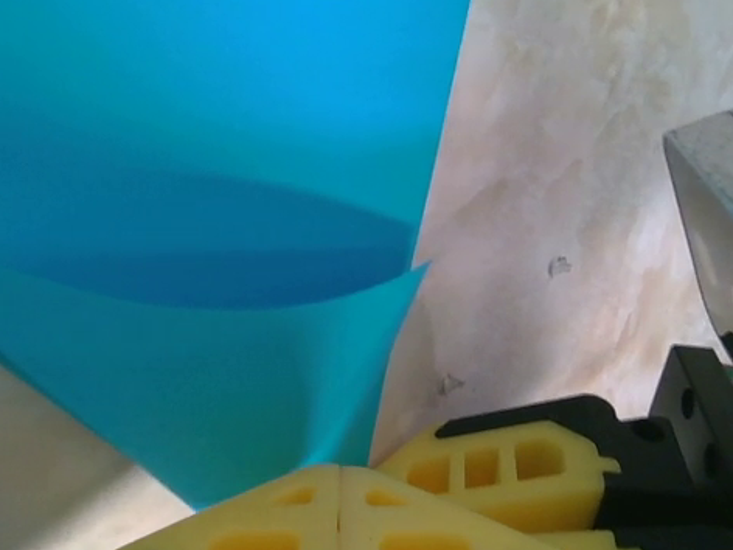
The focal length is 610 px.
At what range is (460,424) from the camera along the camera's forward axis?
0.424ft

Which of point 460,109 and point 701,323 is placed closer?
point 460,109

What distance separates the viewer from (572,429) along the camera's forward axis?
0.384 feet

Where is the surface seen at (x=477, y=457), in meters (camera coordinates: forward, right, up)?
(0.121, 0.022, -0.036)

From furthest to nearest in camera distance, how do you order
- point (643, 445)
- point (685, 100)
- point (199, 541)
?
1. point (685, 100)
2. point (643, 445)
3. point (199, 541)

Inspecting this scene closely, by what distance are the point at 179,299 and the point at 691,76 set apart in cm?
20.4

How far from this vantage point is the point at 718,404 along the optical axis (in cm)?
11.2

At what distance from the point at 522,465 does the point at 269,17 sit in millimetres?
91

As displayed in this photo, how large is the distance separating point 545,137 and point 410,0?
6.2 centimetres

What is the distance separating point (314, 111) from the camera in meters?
0.101

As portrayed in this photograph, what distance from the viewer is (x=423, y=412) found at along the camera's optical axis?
15.1 centimetres

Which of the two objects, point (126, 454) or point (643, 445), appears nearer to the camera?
point (126, 454)

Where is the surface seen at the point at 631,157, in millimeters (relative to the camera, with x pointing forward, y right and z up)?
(198, 84, 37)

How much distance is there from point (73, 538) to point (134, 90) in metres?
0.067

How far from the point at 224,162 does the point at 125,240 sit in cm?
1.9

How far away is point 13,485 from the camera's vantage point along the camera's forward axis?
0.081m

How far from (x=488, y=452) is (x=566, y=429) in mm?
15

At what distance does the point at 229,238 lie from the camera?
0.096 m

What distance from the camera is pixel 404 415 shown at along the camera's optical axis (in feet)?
0.477

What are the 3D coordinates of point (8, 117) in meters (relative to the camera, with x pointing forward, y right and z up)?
(0.069, -0.042, 0.018)

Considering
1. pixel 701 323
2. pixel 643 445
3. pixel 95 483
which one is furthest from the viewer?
pixel 701 323

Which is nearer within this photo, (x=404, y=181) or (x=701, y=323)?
(x=404, y=181)

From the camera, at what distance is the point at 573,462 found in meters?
0.110
